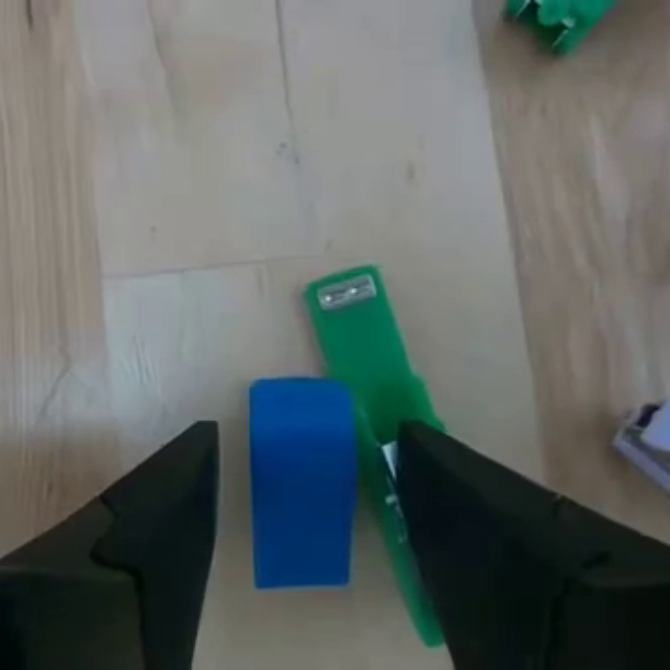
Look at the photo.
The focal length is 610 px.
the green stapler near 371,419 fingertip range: 2 centimetres
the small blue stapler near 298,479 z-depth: 10 centimetres
